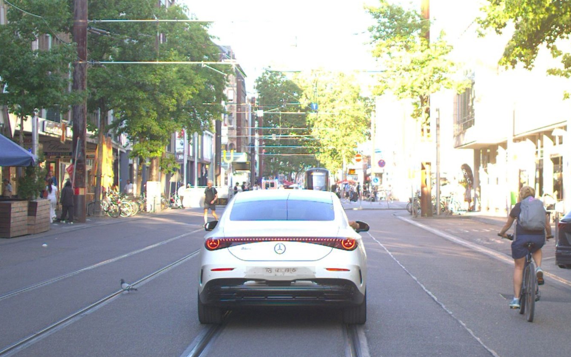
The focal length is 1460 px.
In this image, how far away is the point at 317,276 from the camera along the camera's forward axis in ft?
47.5

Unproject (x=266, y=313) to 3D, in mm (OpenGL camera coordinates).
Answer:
(-187, -1348, -14711)

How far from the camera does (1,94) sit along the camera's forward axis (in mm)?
46901

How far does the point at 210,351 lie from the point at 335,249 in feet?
6.04

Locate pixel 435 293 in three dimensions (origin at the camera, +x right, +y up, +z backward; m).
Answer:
(2.16, -1.65, -21.00)

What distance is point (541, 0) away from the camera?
2842cm

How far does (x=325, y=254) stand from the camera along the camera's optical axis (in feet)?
47.9

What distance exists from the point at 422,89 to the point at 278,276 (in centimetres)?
5891

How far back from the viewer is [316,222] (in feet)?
48.9

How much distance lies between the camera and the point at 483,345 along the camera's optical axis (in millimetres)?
14154

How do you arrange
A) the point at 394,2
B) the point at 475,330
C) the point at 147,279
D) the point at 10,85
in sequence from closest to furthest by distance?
the point at 475,330 → the point at 147,279 → the point at 10,85 → the point at 394,2

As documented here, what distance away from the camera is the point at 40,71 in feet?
151

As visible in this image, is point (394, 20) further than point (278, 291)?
Yes

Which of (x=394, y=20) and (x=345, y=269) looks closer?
(x=345, y=269)

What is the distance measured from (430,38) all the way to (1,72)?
85.6 ft

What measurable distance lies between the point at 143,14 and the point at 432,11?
58.8 ft

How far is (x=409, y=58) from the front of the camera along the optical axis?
73757 millimetres

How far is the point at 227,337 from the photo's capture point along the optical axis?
14586 mm

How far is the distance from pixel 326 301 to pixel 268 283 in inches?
24.0

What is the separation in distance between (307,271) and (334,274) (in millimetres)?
332

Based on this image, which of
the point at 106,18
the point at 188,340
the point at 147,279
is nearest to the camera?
the point at 188,340

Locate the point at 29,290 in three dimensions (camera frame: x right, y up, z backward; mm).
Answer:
(-3665, -1595, -20981)

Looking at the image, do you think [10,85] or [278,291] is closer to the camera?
[278,291]
